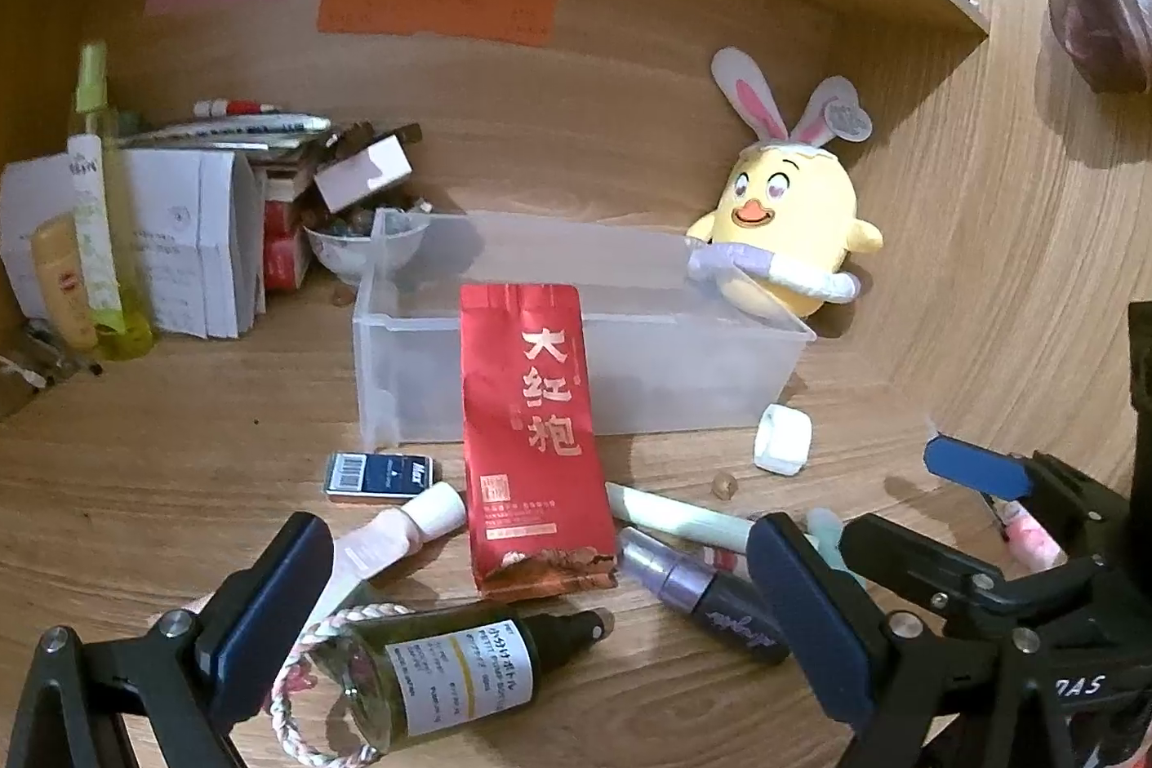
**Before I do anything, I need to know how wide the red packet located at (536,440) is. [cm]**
5.5 cm

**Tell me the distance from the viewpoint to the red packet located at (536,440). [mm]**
203 mm

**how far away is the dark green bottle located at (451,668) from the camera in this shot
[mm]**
117 mm

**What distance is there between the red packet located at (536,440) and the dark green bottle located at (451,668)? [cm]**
10.3 cm

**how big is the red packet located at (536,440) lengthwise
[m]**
0.133 m

